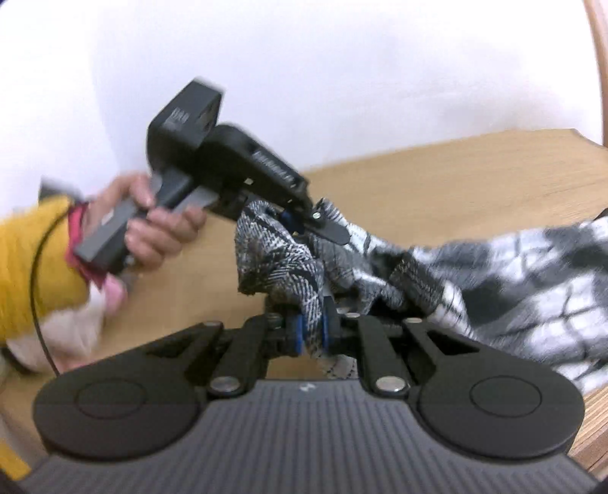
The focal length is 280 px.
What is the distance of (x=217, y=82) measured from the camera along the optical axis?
0.622 m

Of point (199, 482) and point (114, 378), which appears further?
point (114, 378)

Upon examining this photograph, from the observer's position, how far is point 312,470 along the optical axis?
1.49 inches

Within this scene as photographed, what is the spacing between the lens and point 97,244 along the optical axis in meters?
0.190

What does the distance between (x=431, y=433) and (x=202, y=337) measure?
0.229 feet

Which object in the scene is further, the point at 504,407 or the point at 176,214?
the point at 176,214

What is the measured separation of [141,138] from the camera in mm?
707

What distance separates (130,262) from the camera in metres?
0.205

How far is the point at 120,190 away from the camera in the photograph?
21.9 centimetres

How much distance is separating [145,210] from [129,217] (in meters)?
0.016

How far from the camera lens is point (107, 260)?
19.1 cm

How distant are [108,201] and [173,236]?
0.288 feet

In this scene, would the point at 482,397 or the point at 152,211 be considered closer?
the point at 482,397

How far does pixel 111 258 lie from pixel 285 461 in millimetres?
225

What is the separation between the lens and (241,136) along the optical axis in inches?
6.69

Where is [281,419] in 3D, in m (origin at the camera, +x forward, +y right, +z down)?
(0.050, -0.006, 0.031)

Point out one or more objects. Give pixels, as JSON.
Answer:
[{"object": "plaid garment", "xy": [289, 262]}]

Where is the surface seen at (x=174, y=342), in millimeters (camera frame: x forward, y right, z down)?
(79, -42, 25)
